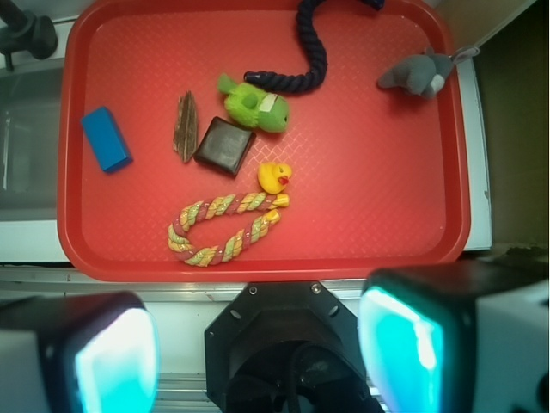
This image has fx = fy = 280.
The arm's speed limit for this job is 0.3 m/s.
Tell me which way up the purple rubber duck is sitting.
The rubber duck is yellow, not purple.

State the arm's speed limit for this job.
The arm's speed limit is 0.3 m/s.

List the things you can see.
I can see a tray holding a blue block, a piece of wood, a dark square block, a green plush toy, a rubber duck, a grey plush toy, a dark rope and a multicoloured rope.

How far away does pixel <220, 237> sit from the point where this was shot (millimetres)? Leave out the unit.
274

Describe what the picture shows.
A camera looks down past a gripper with glowing cyan fingertips at a tray of small toys, ropes and blocks.

